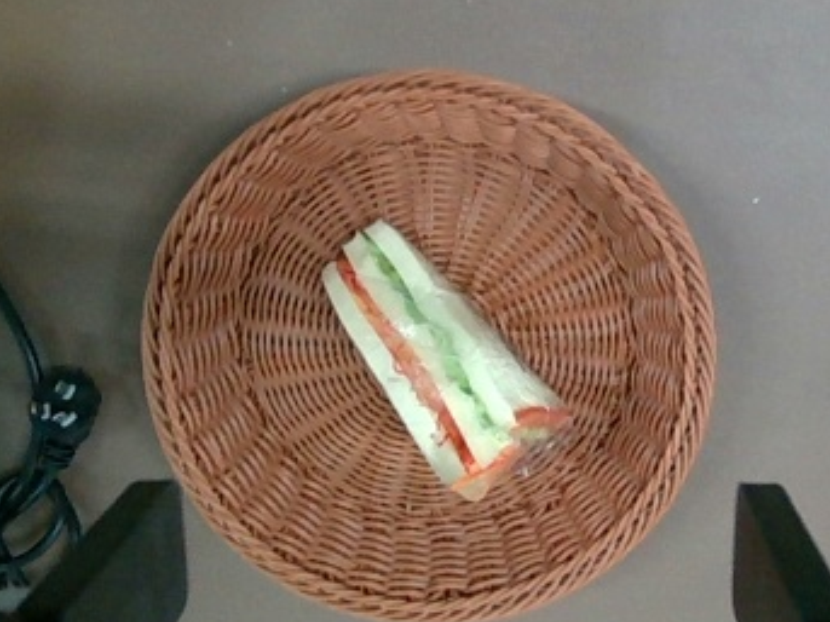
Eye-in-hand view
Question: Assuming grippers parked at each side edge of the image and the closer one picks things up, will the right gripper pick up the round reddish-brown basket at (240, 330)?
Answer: No

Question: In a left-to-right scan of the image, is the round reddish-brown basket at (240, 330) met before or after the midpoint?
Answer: Before

